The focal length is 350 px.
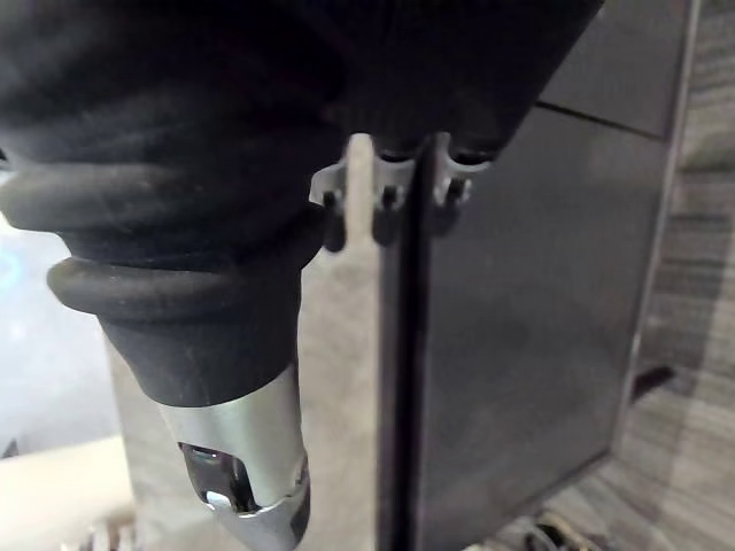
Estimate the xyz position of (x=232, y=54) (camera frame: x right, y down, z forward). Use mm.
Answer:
(-15, -27, 40)

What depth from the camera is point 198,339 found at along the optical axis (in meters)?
0.06

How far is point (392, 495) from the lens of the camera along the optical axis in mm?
296

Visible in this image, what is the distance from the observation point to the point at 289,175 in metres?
0.06

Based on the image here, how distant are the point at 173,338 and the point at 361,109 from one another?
0.06m

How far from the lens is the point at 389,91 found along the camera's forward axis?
2.59 inches

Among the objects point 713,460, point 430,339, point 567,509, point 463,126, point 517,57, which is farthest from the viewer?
point 567,509

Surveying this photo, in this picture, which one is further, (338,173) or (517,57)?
(338,173)

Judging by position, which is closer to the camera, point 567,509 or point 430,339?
point 430,339

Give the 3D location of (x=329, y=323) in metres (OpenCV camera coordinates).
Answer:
(-0.021, 0.024, 0.237)

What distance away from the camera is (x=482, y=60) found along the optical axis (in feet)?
0.20

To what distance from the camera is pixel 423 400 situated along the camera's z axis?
0.962ft

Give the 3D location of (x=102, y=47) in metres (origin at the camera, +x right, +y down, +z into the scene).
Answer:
(-0.026, -0.024, 0.034)

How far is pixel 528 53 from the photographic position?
6.2 centimetres

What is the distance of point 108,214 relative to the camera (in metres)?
0.05

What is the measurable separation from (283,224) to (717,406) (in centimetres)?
71.2

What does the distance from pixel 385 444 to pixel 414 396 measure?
4.5 centimetres

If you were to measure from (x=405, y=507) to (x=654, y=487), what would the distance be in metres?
0.55

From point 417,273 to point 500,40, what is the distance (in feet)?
0.68

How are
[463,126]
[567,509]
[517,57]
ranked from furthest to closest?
1. [567,509]
2. [463,126]
3. [517,57]

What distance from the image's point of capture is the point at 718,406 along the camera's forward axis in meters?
0.49

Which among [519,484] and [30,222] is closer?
[30,222]

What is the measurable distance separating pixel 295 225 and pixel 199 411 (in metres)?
0.04
